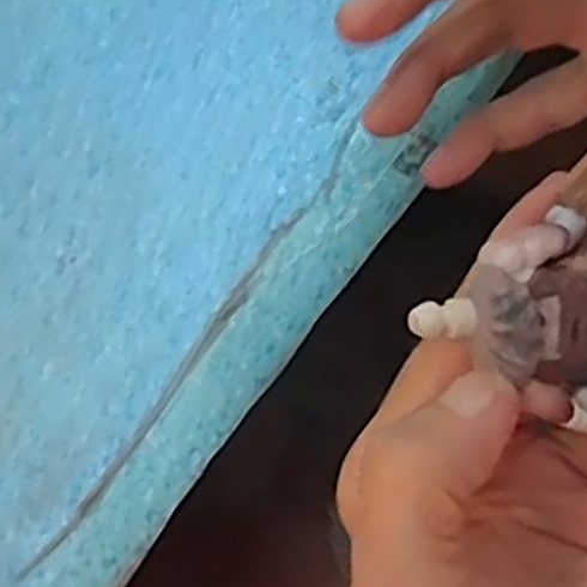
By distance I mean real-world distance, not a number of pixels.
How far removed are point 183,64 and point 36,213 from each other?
0.058 m

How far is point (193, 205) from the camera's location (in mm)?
250

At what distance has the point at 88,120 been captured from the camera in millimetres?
251

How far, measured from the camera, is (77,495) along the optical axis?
24.7 cm

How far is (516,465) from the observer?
211mm

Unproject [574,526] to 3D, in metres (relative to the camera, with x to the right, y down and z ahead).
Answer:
(0.061, 0.049, 0.210)

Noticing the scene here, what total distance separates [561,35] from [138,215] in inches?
4.74

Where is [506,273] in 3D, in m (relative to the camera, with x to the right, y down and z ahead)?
(0.039, -0.004, 0.170)

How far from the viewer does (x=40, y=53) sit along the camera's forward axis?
0.826 feet

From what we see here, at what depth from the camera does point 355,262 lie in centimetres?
25.1

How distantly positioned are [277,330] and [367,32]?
9.3cm

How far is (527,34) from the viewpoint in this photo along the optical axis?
21.4 centimetres

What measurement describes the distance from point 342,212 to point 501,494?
83 mm

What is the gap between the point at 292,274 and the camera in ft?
0.818

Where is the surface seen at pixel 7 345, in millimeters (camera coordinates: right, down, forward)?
(-76, 13, 249)

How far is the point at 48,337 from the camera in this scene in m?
0.249

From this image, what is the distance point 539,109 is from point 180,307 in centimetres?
10.7
